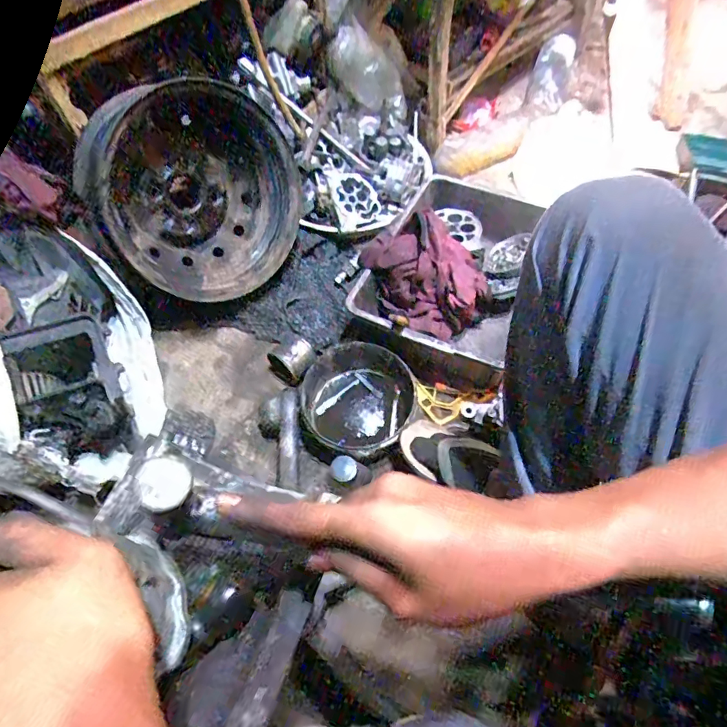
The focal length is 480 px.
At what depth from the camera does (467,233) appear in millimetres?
903

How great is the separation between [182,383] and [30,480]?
0.292 meters

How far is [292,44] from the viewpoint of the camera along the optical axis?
974 millimetres

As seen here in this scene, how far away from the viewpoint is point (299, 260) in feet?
3.322

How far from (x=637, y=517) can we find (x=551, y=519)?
0.148ft

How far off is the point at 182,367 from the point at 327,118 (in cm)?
69.3

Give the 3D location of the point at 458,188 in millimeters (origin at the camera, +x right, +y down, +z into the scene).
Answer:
(194, -356, 979)

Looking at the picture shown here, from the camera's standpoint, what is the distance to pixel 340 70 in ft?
3.589

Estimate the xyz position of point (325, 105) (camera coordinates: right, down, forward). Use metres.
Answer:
(-0.091, -0.612, 1.139)

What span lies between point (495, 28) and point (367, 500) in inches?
61.12

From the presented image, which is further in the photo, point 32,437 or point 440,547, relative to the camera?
point 32,437

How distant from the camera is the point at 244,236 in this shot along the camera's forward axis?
38.89 inches

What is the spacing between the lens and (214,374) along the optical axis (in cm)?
92.0

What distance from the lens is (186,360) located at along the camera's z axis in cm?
92.7

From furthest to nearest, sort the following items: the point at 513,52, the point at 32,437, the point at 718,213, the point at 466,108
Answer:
the point at 513,52 → the point at 466,108 → the point at 718,213 → the point at 32,437

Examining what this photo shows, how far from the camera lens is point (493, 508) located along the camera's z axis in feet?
0.897

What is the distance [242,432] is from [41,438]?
0.987ft

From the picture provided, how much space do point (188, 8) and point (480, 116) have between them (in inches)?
27.97

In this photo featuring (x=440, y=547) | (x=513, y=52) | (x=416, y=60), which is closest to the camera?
(x=440, y=547)

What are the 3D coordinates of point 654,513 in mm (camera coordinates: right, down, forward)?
(158, 81, 261)

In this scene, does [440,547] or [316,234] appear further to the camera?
[316,234]

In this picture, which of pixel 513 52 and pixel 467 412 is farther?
pixel 513 52

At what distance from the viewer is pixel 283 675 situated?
0.302 meters
